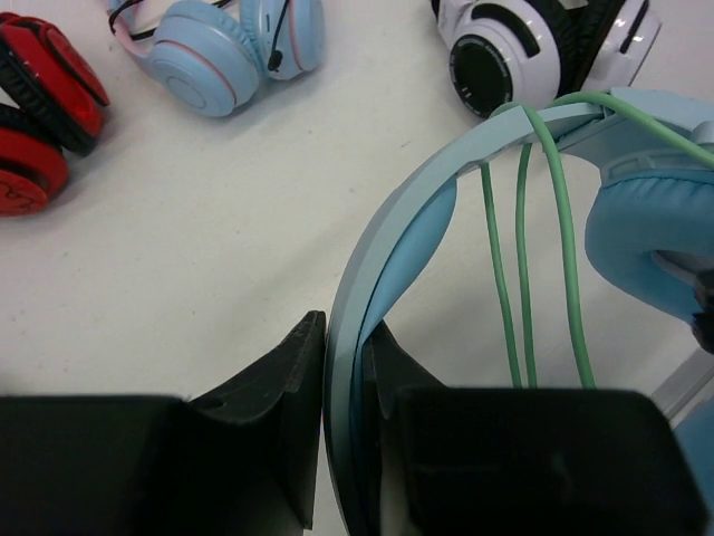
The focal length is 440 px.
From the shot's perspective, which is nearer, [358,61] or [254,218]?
[254,218]

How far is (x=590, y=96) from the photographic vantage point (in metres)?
0.13

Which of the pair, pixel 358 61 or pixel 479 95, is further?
pixel 358 61

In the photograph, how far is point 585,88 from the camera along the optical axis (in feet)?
1.00

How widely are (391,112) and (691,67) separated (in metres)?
0.28

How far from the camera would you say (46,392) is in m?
0.31

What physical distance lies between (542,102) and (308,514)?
0.31 metres

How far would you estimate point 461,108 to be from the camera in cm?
37.7

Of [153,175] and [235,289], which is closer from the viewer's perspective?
[235,289]

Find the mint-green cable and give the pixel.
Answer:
(523, 257)

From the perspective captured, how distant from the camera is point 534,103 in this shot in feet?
1.02

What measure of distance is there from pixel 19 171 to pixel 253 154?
162 millimetres

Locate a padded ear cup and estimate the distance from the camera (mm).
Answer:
[647, 235], 152 mm

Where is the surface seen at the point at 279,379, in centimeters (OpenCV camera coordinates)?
(-1.6, 2.1, 8.8)

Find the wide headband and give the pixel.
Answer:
(418, 206)

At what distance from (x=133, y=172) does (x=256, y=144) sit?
0.337ft

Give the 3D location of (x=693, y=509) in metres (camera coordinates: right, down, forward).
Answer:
(0.022, 0.016, 0.029)

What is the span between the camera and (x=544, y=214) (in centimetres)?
35.4

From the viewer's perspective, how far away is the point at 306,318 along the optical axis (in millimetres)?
139

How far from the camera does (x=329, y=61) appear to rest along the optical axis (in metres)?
0.39
